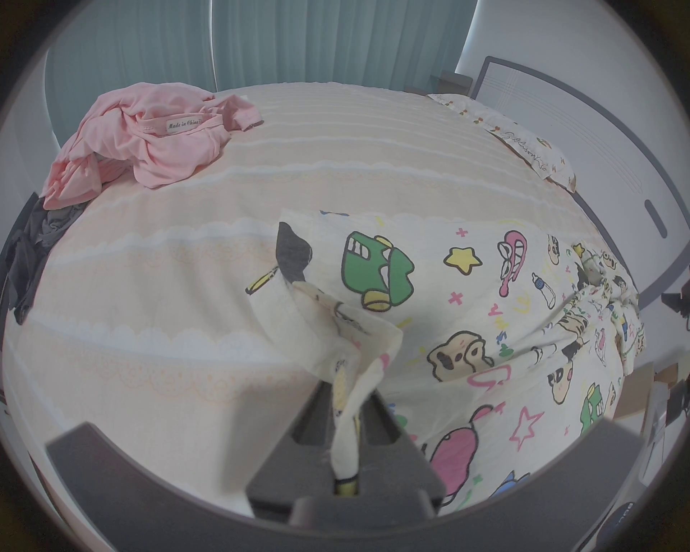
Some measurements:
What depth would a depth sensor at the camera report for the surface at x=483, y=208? 6.4 inches
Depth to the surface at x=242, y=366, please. 2.9 inches
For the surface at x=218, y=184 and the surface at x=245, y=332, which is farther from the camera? The surface at x=218, y=184
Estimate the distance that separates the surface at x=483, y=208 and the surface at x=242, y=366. 9.5 inches
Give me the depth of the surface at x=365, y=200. 5.5 inches
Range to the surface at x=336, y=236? 3.8 inches
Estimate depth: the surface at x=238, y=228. 4.4 inches
